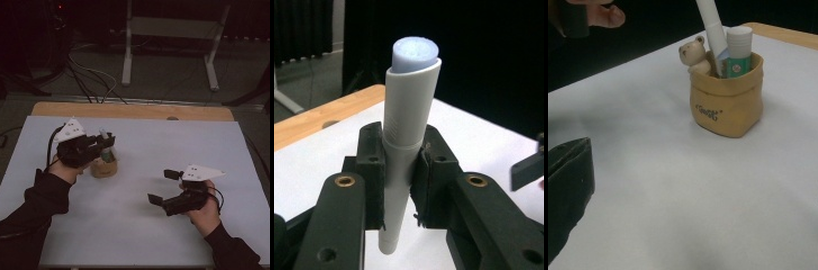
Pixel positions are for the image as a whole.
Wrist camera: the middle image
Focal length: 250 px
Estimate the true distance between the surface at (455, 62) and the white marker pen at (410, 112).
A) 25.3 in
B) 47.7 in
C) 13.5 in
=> B) 47.7 in
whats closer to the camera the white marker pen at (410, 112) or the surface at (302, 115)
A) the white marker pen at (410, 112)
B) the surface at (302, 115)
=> A) the white marker pen at (410, 112)
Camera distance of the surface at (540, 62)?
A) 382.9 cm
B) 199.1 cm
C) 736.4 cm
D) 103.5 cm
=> D) 103.5 cm
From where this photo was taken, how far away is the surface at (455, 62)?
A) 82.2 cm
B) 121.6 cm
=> B) 121.6 cm
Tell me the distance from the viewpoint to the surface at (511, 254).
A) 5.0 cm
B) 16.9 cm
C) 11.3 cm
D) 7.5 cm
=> A) 5.0 cm
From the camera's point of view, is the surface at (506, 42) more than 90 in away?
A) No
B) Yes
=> A) No
